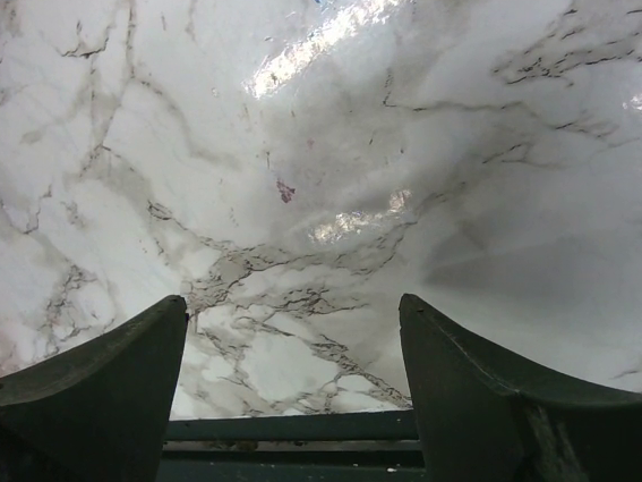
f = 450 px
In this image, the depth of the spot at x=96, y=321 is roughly 267 millimetres.
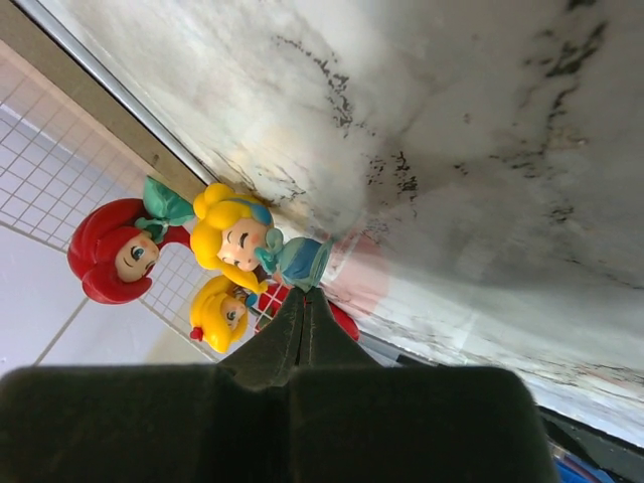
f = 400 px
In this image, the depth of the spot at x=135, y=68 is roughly 102 millimetres.
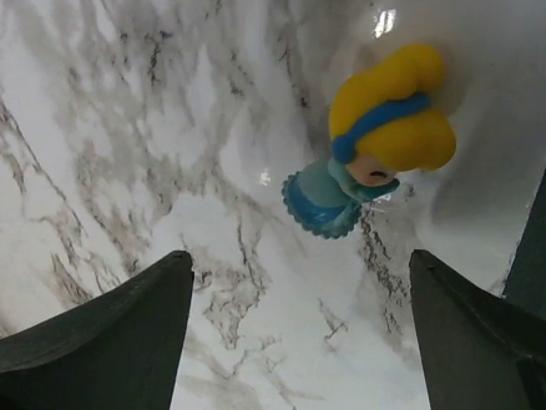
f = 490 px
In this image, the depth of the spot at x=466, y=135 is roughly 130 millimetres.
